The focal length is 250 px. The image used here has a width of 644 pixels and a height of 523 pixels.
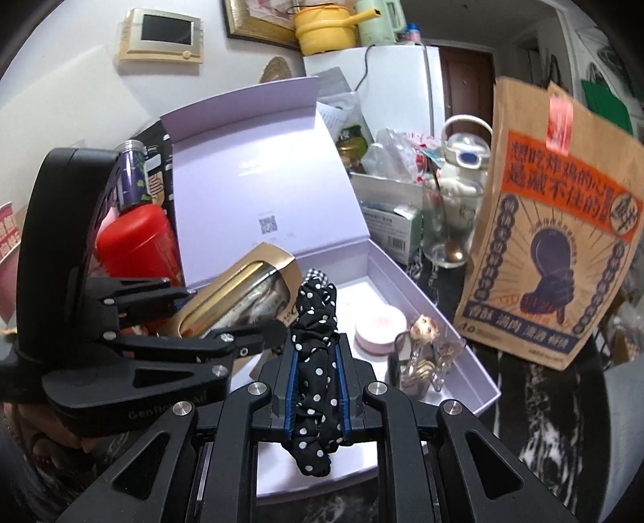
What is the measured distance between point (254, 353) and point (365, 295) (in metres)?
0.182

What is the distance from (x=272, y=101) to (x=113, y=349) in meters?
0.347

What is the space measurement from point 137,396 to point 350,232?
262 mm

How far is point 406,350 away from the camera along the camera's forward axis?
0.563ft

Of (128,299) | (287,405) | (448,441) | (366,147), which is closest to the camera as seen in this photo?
(448,441)

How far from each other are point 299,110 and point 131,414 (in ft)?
1.270

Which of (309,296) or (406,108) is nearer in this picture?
(309,296)

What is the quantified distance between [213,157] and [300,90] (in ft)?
0.505

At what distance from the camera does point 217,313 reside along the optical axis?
0.450ft

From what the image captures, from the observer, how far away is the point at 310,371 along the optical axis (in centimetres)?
10.2

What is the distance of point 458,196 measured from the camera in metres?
0.311

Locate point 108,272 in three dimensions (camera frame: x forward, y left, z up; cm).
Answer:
(21.3, 24.3, 0.3)

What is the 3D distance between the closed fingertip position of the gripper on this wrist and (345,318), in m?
0.141

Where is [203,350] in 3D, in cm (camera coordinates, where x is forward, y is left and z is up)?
(10.4, 5.3, -3.5)

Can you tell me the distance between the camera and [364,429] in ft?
0.208

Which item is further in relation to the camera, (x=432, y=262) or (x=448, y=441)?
(x=432, y=262)

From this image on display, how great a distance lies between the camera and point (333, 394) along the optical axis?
96 millimetres

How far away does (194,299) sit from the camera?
143 mm

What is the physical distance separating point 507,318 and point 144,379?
10.39 inches

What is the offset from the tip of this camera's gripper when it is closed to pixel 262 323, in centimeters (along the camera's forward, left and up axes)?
(1.6, 3.4, 0.7)

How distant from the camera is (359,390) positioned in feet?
0.258

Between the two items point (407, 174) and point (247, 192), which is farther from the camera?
point (407, 174)

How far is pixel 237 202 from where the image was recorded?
27.6 centimetres

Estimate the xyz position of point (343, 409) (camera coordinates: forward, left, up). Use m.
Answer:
(0.071, -0.009, -0.043)

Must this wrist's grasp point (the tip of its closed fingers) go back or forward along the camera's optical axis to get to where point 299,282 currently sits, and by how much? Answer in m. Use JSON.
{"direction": "forward", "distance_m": 0.031}

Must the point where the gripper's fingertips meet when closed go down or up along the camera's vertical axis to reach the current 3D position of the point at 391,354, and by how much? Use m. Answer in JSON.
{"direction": "down", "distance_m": 0.027}

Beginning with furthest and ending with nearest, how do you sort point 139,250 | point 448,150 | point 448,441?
1. point 448,150
2. point 139,250
3. point 448,441
